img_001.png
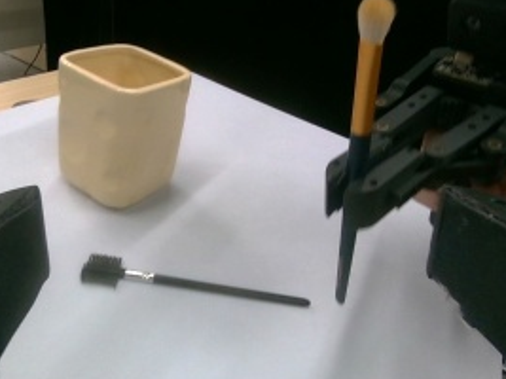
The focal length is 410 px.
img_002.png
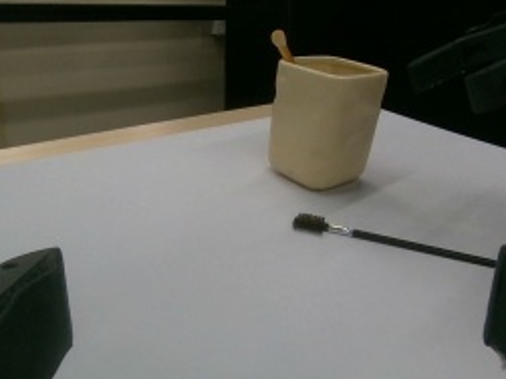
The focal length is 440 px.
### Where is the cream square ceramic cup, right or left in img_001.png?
Left

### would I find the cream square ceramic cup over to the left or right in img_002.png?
Right

